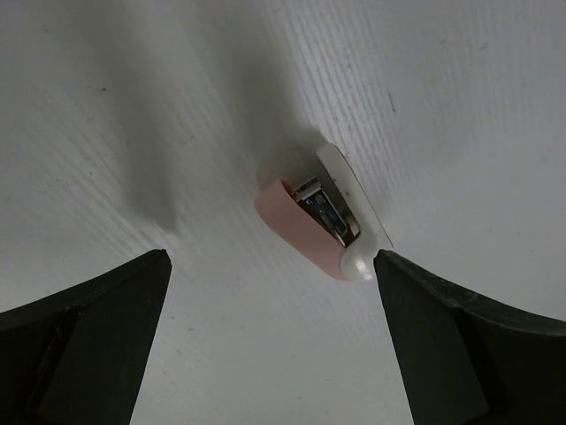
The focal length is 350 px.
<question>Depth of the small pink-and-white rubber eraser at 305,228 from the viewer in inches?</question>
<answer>About 5.7 inches</answer>
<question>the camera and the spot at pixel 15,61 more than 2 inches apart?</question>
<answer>Yes</answer>
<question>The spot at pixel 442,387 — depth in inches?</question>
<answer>About 3.5 inches</answer>
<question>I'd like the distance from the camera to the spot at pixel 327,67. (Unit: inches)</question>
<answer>About 5.3 inches</answer>
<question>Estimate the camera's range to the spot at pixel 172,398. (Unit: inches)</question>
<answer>About 8.8 inches</answer>
